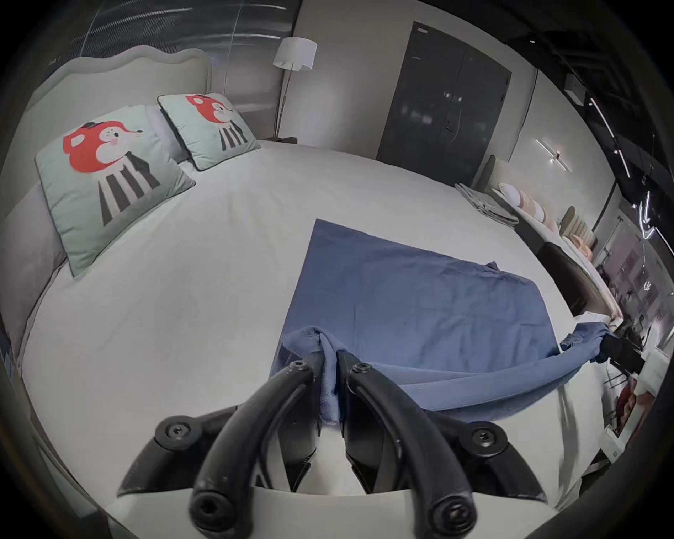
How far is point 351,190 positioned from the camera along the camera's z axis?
591 mm

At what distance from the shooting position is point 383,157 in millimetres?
2331

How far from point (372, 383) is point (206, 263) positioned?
308 mm

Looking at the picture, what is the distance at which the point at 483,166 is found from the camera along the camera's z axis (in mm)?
2132

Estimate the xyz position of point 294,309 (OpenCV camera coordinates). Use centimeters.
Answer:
(-5.6, 5.3, 25.6)

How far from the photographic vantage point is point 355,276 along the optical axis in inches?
12.60

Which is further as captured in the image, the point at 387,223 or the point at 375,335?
the point at 387,223

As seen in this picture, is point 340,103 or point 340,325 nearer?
point 340,325

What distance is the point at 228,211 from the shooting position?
39.1 centimetres

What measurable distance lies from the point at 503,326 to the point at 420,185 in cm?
74.5

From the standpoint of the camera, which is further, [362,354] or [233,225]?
[233,225]

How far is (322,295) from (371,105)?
2.61m

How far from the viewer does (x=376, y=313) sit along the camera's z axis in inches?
10.82

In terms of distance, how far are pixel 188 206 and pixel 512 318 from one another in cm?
77.6

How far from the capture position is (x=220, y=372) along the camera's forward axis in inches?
6.96

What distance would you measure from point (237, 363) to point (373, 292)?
0.695ft

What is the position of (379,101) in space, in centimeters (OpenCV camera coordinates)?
(51.1, -201.5, 183.6)

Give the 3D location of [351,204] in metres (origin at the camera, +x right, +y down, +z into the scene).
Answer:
(0.038, -0.173, 0.515)

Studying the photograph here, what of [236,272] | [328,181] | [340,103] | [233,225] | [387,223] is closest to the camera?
[236,272]

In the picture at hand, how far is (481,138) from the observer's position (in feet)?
6.18

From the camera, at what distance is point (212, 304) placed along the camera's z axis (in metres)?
0.23

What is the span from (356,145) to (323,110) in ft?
2.08

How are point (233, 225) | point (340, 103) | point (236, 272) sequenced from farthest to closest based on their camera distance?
point (340, 103)
point (233, 225)
point (236, 272)
